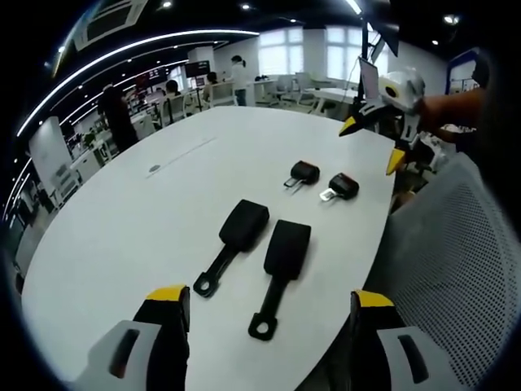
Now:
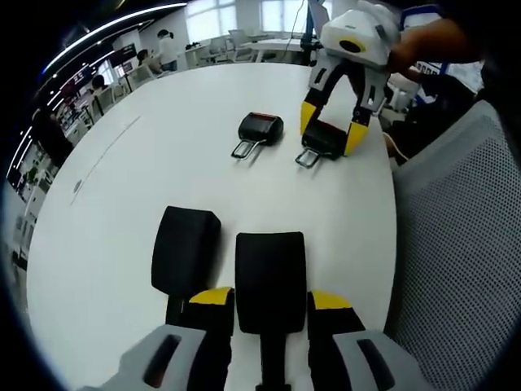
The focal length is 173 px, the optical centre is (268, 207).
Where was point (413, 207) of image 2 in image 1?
[396, 240]
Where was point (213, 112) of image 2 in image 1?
[276, 152]
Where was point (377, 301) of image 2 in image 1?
[350, 290]
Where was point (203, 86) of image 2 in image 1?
[270, 128]
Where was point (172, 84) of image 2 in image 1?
[244, 116]
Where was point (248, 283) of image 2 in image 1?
[277, 243]
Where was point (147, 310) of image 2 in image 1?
[201, 256]
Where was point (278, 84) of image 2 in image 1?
[325, 140]
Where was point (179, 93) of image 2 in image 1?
[251, 128]
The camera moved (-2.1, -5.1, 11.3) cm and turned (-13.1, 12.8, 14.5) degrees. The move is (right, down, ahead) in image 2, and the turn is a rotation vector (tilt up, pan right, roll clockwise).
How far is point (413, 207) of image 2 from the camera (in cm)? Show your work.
Same point in image 1: (396, 240)
Lens distortion: too large to triangulate
Depth: about 16.2 cm
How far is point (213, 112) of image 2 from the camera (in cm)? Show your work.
Same point in image 1: (276, 152)
Lens distortion: too large to triangulate
Depth: about 26.7 cm
